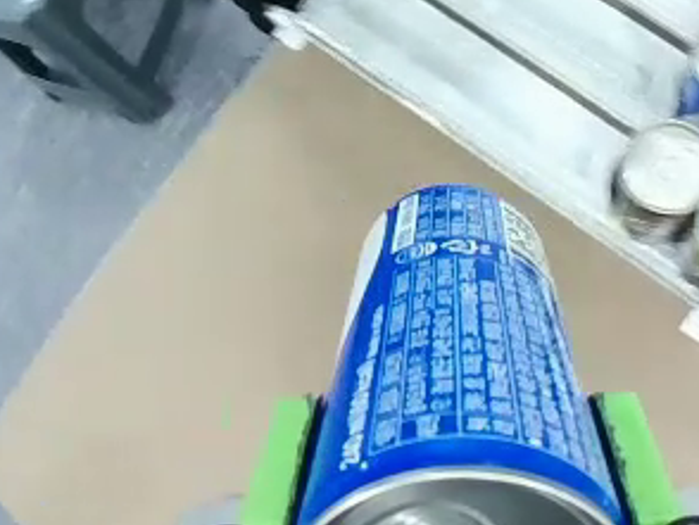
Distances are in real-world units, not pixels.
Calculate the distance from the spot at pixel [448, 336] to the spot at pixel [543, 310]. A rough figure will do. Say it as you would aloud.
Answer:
three centimetres
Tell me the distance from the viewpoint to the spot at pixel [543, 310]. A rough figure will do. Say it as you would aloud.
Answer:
fifteen centimetres
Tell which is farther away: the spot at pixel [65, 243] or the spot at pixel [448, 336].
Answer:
the spot at pixel [65, 243]
